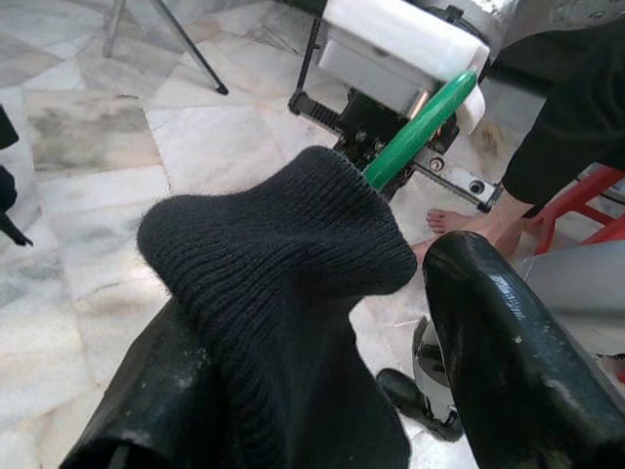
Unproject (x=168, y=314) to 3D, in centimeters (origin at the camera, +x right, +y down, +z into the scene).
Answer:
(-2.4, 1.3, 6.5)

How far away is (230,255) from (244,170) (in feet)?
3.404

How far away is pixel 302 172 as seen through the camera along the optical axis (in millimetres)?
80

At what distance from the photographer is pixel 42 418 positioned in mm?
733

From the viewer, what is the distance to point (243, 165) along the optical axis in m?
1.078

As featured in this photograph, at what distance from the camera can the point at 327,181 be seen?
7.7 centimetres

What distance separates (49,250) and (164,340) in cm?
103.4

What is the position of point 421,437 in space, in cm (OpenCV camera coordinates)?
(21.0, 39.1, 76.1)

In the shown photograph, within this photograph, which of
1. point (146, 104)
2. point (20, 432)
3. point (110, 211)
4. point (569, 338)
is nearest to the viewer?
point (569, 338)

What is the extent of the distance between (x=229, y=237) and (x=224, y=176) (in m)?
1.026

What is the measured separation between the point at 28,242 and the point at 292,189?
1.052 meters

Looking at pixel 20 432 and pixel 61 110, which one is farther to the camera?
pixel 61 110

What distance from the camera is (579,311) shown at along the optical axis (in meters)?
0.263

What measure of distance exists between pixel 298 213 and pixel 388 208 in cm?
1.9

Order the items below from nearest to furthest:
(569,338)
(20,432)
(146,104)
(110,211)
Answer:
(569,338), (20,432), (110,211), (146,104)

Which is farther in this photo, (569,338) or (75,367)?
(75,367)

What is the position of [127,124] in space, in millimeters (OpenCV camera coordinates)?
(-534, -320, 1121)

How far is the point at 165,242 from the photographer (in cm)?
6.2

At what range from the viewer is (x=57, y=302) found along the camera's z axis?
84.7 centimetres

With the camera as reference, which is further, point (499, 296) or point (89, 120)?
point (89, 120)

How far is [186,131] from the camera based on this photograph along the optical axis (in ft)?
3.694

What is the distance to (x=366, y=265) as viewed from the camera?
0.255 ft

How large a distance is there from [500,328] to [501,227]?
80.9cm
